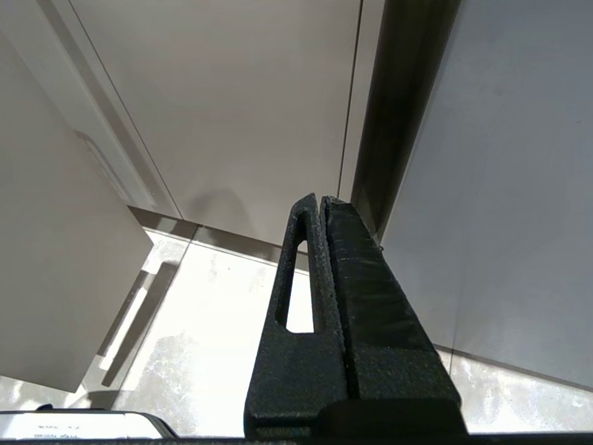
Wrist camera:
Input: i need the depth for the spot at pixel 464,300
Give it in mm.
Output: It's 562 millimeters away.
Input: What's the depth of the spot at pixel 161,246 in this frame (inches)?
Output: 34.9 inches, roughly.
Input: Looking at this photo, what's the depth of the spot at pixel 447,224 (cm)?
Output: Roughly 41.8 centimeters from the viewpoint.
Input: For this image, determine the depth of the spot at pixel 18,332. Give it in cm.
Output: That's 50.5 centimeters.
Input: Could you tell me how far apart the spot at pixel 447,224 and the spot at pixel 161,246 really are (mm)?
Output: Somewhere around 656 millimeters.
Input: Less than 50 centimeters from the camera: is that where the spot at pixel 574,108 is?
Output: Yes.
